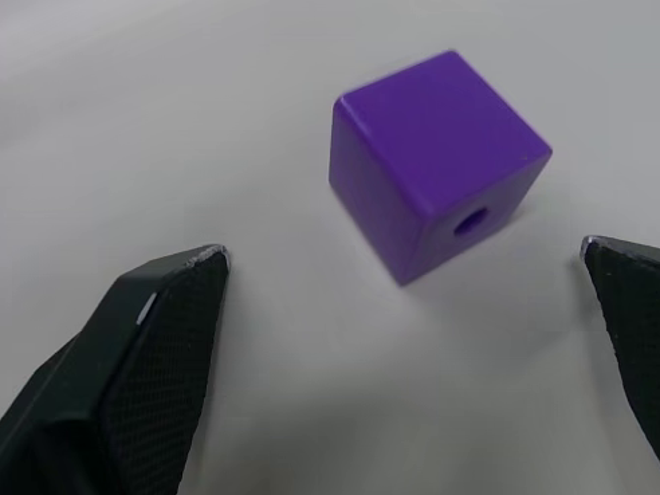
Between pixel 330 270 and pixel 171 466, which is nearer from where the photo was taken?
pixel 171 466

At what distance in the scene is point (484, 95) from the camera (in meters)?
0.09

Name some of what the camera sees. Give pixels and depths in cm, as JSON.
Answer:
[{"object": "purple block", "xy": [437, 161], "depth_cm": 8.6}]

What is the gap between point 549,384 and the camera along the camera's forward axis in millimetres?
95

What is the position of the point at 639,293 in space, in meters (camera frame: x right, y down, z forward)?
(0.048, 0.007, 0.080)

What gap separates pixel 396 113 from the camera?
0.09 metres

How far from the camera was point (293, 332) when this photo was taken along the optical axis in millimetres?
99

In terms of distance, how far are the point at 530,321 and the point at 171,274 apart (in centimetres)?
6.7

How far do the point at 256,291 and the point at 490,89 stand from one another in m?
0.06

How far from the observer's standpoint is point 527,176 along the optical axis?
91 millimetres

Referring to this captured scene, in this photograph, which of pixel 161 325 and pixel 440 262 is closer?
pixel 161 325

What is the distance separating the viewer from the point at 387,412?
92 mm

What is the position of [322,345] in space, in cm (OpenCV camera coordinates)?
(-0.1, 1.8, 9.8)

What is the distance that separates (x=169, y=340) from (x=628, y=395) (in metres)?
0.07

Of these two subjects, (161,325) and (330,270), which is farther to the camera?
(330,270)

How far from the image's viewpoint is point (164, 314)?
0.07 m

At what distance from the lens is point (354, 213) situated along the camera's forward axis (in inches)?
4.22

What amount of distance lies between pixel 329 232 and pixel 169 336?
4.5cm
